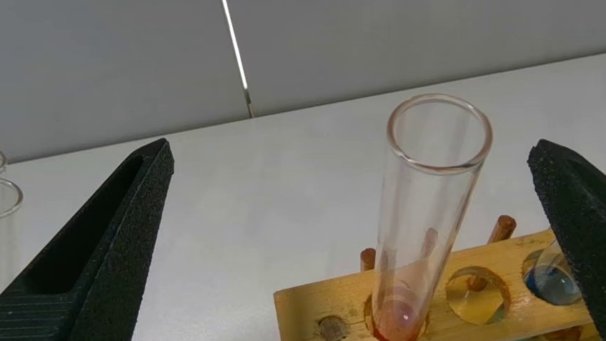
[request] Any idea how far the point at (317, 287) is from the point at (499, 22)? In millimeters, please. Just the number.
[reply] 266
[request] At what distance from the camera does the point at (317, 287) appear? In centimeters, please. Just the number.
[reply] 17.1
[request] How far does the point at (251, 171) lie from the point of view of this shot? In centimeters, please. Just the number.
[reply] 32.8
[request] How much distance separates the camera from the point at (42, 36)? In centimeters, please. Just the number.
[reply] 28.4
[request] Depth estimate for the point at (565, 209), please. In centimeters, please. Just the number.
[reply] 10.6
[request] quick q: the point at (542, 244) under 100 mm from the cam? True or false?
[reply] false
